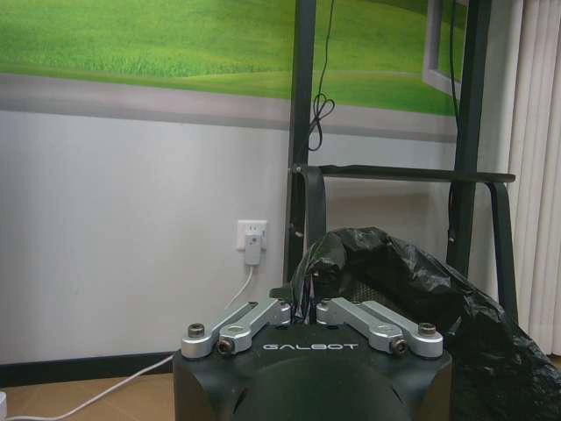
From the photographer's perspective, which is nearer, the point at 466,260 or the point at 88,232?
the point at 88,232

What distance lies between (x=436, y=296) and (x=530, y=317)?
104.8cm

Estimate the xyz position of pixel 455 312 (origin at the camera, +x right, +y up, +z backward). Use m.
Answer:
(0.144, -0.080, -0.284)

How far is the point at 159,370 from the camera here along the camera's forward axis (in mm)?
943

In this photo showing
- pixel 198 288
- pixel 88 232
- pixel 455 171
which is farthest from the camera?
pixel 198 288

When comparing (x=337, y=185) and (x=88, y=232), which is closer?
(x=88, y=232)

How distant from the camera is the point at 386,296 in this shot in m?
0.295

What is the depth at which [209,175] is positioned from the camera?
3.059 ft

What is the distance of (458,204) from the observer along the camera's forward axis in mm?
1003

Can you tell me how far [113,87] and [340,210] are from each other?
0.690m

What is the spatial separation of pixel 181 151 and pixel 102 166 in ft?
0.641

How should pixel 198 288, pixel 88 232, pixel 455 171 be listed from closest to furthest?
1. pixel 455 171
2. pixel 88 232
3. pixel 198 288

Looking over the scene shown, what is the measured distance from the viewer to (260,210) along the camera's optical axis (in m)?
0.976

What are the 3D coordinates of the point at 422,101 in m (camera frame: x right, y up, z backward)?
(0.437, 0.354, -1.062)

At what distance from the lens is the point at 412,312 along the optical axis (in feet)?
0.960

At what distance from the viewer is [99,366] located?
910 millimetres

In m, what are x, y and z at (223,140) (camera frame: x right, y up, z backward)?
(-0.155, 0.202, -0.931)

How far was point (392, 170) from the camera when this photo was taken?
72.6 centimetres

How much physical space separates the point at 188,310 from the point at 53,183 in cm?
46.9

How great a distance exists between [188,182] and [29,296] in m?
0.488

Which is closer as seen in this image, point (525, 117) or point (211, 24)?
point (211, 24)

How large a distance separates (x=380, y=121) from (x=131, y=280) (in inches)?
33.07

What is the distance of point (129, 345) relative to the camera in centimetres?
93.1
